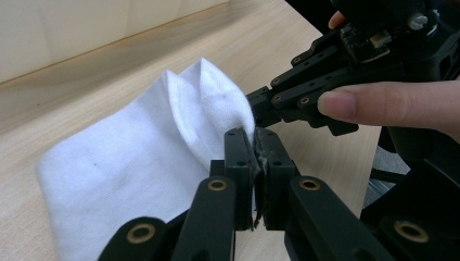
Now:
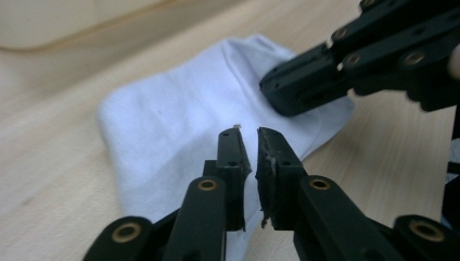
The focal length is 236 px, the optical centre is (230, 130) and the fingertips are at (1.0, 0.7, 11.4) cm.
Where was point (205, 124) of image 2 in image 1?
[148, 167]
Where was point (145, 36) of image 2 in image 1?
[101, 73]
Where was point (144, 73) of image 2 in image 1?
[98, 112]
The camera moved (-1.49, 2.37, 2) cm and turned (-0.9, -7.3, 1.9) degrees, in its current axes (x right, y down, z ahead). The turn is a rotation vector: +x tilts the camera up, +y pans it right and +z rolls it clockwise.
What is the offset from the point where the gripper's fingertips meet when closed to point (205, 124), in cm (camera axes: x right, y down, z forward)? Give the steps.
Same point in image 1: (148, 167)
Lens distortion: small
Corrected for the turn = (148, 167) rotated by (0.9, 7.3, -1.9) degrees = (182, 164)
Disparity in y = 164 - 124 = 40 px
Pixels from centre = 164 - 130 = 34 px
Depth = (focal length * move down - pixels from centre * move ahead) / disparity = (236 * 2.37 - 34 * 2) / 40 = (559.32 - 68) / 40 = 491.32 / 40 = 12.3 cm
Right of the camera = (x - centre x) * depth / focal length = (205 - 230) * 12.3 / 236 = -1.3 cm
Down from the camera = (y - centre y) * depth / focal length = (124 - 130) * 12.3 / 236 = -0.3 cm
Offset = (right, down, depth) - fingertips = (-1.3, -0.3, 12.3) - (1.0, 0.7, 11.4) = (-2.3, -1.0, 0.9) cm
Between the fingers? maybe
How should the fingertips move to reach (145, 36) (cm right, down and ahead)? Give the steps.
Same point in image 1: (101, 73)
Lens distortion: small
Corrected for the turn = (101, 73) rotated by (0.9, 7.3, -1.9) degrees = (136, 76)
Disparity in y = 76 - 36 = 40 px
Pixels from centre = 76 - 130 = -54 px
Depth = (focal length * move down - pixels from centre * move ahead) / disparity = (236 * 2.37 - (-54) * 2) / 40 = (559.32 - (-108)) / 40 = 667.32 / 40 = 16.7 cm
Right of the camera = (x - centre x) * depth / focal length = (145 - 230) * 16.7 / 236 = -6.0 cm
Down from the camera = (y - centre y) * depth / focal length = (36 - 130) * 16.7 / 236 = -6.7 cm
Offset = (right, down, depth) - fingertips = (-6.0, -6.7, 16.7) - (1.0, 0.7, 11.4) = (-7.0, -7.4, 5.3) cm
Between the fingers? no
